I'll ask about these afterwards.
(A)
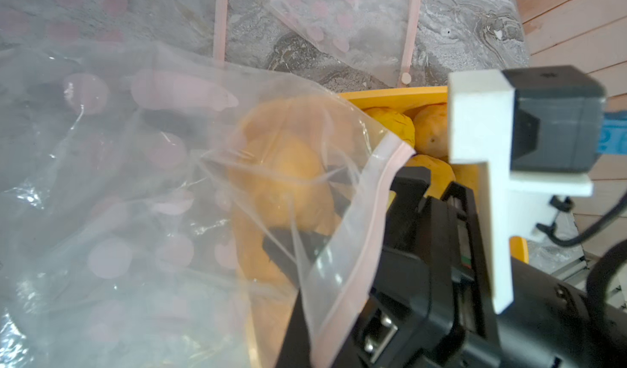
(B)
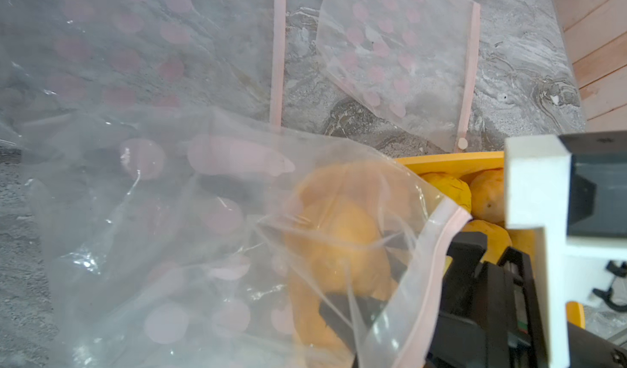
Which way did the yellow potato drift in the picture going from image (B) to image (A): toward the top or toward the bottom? toward the top
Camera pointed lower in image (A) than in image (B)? yes
